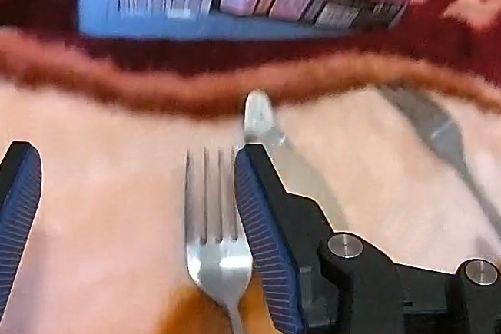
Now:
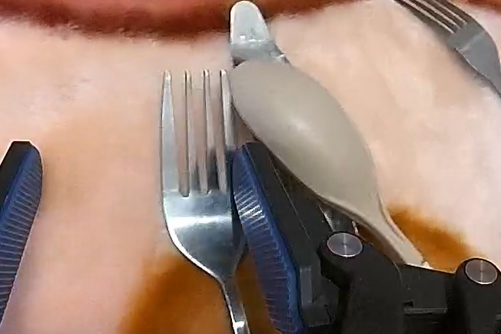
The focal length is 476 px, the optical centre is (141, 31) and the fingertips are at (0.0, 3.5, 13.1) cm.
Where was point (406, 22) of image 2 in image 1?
[385, 111]
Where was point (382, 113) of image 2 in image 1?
[359, 185]
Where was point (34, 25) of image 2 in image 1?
[87, 101]
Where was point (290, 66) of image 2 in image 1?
[288, 146]
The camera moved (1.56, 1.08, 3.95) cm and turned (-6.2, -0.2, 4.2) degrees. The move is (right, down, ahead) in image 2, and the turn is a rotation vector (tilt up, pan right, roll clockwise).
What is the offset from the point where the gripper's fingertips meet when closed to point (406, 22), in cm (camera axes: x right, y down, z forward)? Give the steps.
Match in image 1: (385, 111)
Lens distortion: too large to triangulate
Depth by eye ≈ 16.2 cm
Right of the camera ≈ 10.1 cm
Down from the camera ≈ -0.3 cm
From the fingertips = (right, down, depth) - fingertips = (10.1, -0.3, 16.2) - (0.0, 3.5, 13.1) = (10.1, -3.8, 3.1) cm
Is that point where the fingertips would close? no
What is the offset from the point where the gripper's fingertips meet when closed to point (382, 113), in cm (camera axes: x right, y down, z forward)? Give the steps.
Match in image 1: (359, 185)
Lens distortion: too large to triangulate
Depth by eye ≈ 13.8 cm
Right of the camera ≈ 7.8 cm
Down from the camera ≈ 2.7 cm
From the fingertips = (right, down, depth) - fingertips = (7.8, 2.7, 13.8) - (0.0, 3.5, 13.1) = (7.8, -0.8, 0.7) cm
Is that point where the fingertips would close? no
